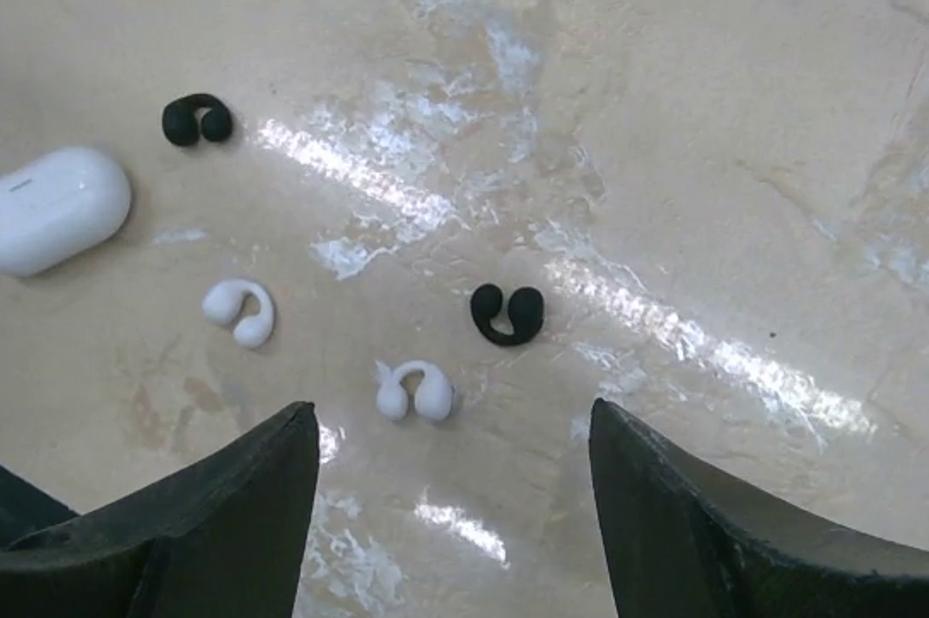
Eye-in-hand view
With 13 centimetres more along my pointing direction, would I still be short of the black earbud seen at [525, 304]? (Y/N)
=> N
left or right to line up w/ the white pebble-shaped charging case seen at [43, 214]?
=> left
Right or left: which way to slide the gripper toward the black earbud seen at [525, 304]?
=> right
What's the depth of the white pebble-shaped charging case seen at [43, 214] in this frame in centimeters? Just the number.
=> 25.3
